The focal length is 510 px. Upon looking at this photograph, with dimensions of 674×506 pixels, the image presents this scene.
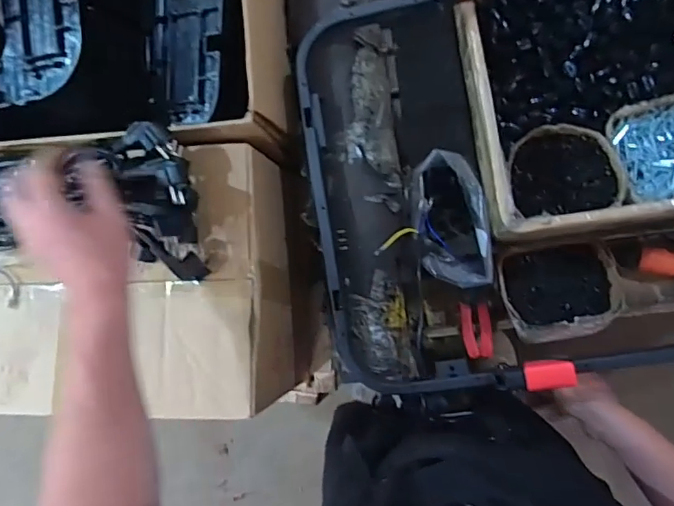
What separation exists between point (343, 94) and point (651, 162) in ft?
1.519

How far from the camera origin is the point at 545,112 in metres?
0.783

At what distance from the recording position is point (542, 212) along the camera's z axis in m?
0.756

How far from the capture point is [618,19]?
2.460 ft

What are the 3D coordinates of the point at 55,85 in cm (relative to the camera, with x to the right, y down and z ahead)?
(-35.8, -21.4, 68.0)

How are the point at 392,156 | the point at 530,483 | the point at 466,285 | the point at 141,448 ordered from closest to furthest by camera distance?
1. the point at 530,483
2. the point at 141,448
3. the point at 392,156
4. the point at 466,285

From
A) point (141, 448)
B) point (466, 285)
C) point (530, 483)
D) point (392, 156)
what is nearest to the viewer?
point (530, 483)

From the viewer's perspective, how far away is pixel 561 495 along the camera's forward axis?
1.308 ft

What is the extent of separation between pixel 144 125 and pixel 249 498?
1313 mm

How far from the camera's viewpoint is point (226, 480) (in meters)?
1.572

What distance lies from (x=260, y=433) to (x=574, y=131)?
4.168ft

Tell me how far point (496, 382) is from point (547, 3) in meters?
0.570

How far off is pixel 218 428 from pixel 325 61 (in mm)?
1270

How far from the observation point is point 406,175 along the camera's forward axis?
74.4 centimetres

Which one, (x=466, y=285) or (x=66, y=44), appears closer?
(x=66, y=44)

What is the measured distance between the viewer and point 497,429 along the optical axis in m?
0.576

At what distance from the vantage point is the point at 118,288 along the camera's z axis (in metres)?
0.503

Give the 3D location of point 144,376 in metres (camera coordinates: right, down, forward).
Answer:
(-0.240, 0.156, 0.656)

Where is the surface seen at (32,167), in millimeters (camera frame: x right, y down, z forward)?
(-283, -80, 497)

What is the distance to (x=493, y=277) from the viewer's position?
779 millimetres

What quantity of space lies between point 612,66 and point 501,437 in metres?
0.595

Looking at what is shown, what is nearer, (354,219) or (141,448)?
(141,448)

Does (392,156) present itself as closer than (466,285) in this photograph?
Yes
